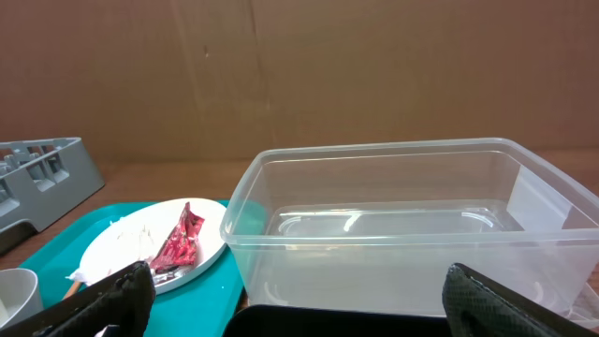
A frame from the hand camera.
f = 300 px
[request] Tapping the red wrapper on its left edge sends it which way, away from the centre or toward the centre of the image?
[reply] Toward the centre.
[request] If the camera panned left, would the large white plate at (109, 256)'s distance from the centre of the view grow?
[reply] No.
